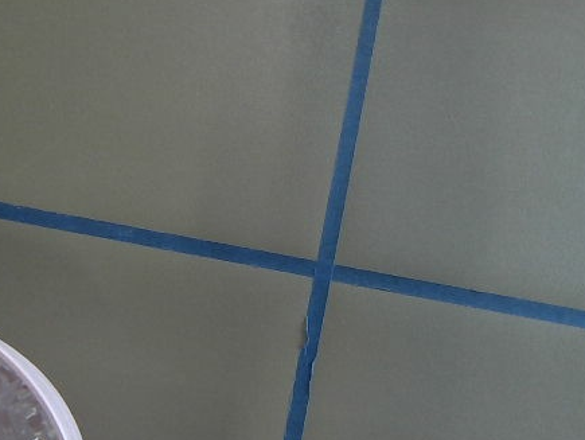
Find the real distance, not the image one, between the spot at pixel 359,34 and the spot at pixel 494,271. No need to be exact.
Answer: 17 cm.
is the spot at pixel 418,362 further away than 65 cm from cam
Answer: No.
From the camera, how far is the spot at pixel 519,244? No need to be exact.
Answer: 37 cm.
Could you estimate how far the spot at pixel 170,159 is from the camera? No need to be exact.
Answer: 38 cm.
What is the depth value of the spot at pixel 359,34? No need to be exact.
Answer: 39 cm.
